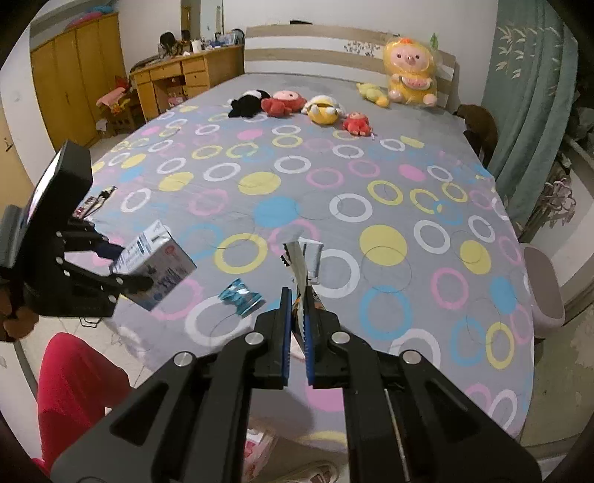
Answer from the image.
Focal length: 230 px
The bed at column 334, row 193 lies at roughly 22.8 inches from the camera.
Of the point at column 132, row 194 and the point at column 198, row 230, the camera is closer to the point at column 198, row 230.
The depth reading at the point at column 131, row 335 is 12.7 inches.
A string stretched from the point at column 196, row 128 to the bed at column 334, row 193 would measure 28.8 inches.
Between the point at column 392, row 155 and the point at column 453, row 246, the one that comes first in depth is the point at column 453, row 246.
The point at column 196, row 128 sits 34.4 inches from the camera.
